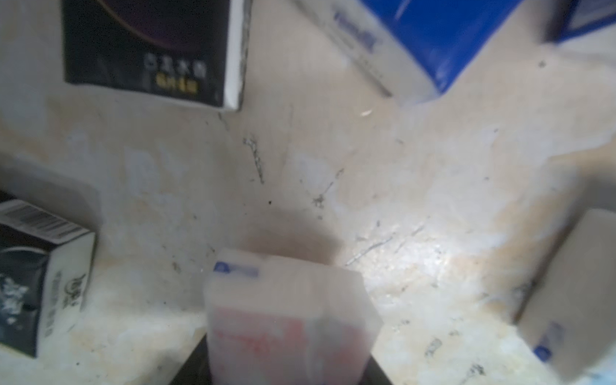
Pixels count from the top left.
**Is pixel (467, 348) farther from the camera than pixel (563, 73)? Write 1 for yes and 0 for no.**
1

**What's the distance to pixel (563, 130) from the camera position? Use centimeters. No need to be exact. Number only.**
9

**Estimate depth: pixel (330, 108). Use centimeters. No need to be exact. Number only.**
9

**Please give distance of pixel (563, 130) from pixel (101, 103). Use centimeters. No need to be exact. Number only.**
16

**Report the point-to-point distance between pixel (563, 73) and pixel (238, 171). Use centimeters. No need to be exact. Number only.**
11

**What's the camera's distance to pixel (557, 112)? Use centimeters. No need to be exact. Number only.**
9

